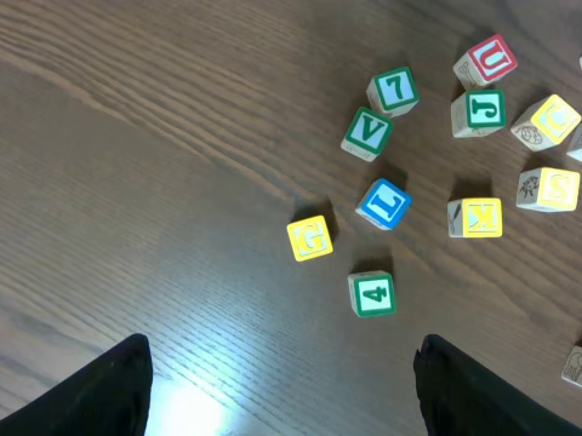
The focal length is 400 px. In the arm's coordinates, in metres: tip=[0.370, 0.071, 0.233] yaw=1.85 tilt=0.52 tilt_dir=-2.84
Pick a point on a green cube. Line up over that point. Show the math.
Green cube: at (370, 285)
Spot straight below the gripper: (282, 276)
Offset right in the image ~ 0.069 m
Offset up in the image ~ -0.003 m
Image right, in the arm's axes = (cos(yaw), sin(yaw)) = (cos(1.85), sin(1.85)) = (-0.276, 0.961)
Image up, in the arm's axes = (-sin(yaw), cos(yaw)) = (-0.961, -0.276)
Move = offset right * image right + offset up * image up = 0.069 * (-0.276, 0.961) + (-0.003) * (-0.961, -0.276) = (-0.016, 0.067) m
New position = tip + move = (0.370, 0.071) + (-0.016, 0.067) = (0.354, 0.138) m
Distance to move = sqrt((-0.016)**2 + 0.067**2) = 0.069 m
Lined up before the move (within 0.02 m)? 0.069 >= 0.02, so no
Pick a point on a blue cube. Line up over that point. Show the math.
Blue cube: at (387, 201)
Spot straight below the gripper: (282, 276)
Offset right in the image ~ 0.081 m
Offset up in the image ~ 0.062 m
Image right, in the arm's axes = (cos(yaw), sin(yaw)) = (cos(1.85), sin(1.85)) = (-0.276, 0.961)
Image up, in the arm's axes = (-sin(yaw), cos(yaw)) = (-0.961, -0.276)
Move = offset right * image right + offset up * image up = 0.081 * (-0.276, 0.961) + 0.062 * (-0.961, -0.276) = (-0.082, 0.061) m
New position = tip + move = (0.370, 0.071) + (-0.082, 0.061) = (0.288, 0.132) m
Distance to move = sqrt((-0.082)**2 + 0.061**2) = 0.102 m
Lined up before the move (within 0.02 m)? 0.102 >= 0.02, so no
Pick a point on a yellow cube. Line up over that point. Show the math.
Yellow cube: at (308, 231)
Spot straight below the gripper: (282, 276)
Offset right in the image ~ 0.020 m
Offset up in the image ~ 0.038 m
Image right, in the arm's axes = (cos(yaw), sin(yaw)) = (cos(1.85), sin(1.85)) = (-0.276, 0.961)
Image up, in the arm's axes = (-sin(yaw), cos(yaw)) = (-0.961, -0.276)
Move = offset right * image right + offset up * image up = 0.020 * (-0.276, 0.961) + 0.038 * (-0.961, -0.276) = (-0.042, 0.009) m
New position = tip + move = (0.370, 0.071) + (-0.042, 0.009) = (0.328, 0.080) m
Distance to move = sqrt((-0.042)**2 + 0.009**2) = 0.043 m
Lined up before the move (within 0.02 m)? 0.043 >= 0.02, so no
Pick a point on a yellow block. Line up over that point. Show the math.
Yellow block: at (557, 119)
Spot straight below the gripper: (282, 276)
Offset right in the image ~ 0.214 m
Offset up in the image ~ 0.128 m
Image right, in the arm's axes = (cos(yaw), sin(yaw)) = (cos(1.85), sin(1.85)) = (-0.276, 0.961)
Image up, in the arm's axes = (-sin(yaw), cos(yaw)) = (-0.961, -0.276)
Move = offset right * image right + offset up * image up = 0.214 * (-0.276, 0.961) + 0.128 * (-0.961, -0.276) = (-0.182, 0.170) m
New position = tip + move = (0.370, 0.071) + (-0.182, 0.170) = (0.188, 0.241) m
Distance to move = sqrt((-0.182)**2 + 0.170**2) = 0.249 m
Lined up before the move (within 0.02 m)? 0.249 >= 0.02, so no
